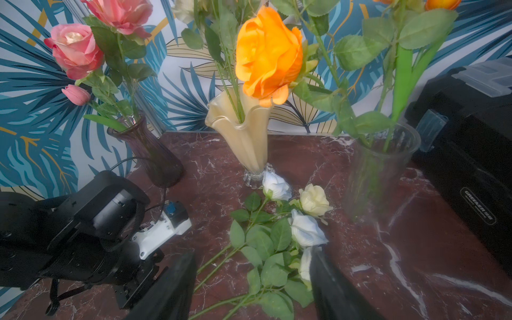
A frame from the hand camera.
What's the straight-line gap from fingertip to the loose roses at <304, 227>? About 274 mm straight-line.
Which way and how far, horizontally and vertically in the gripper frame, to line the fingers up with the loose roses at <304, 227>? Shift 98 mm to the right and 174 mm down.
